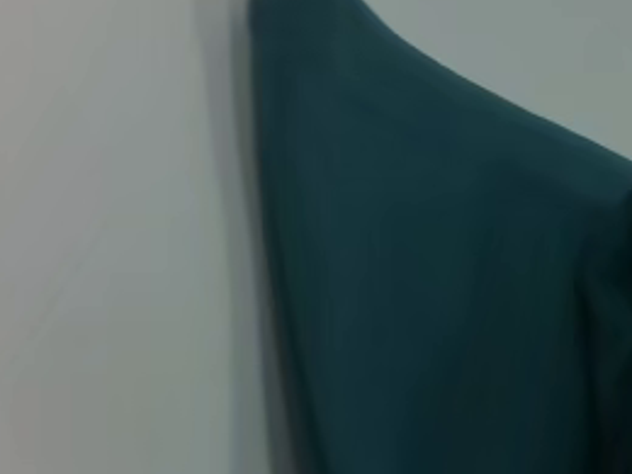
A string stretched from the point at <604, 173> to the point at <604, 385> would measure 6 centimetres.
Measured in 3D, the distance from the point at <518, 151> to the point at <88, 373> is 13 centimetres.
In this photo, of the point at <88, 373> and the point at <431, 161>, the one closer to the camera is the point at <88, 373>.
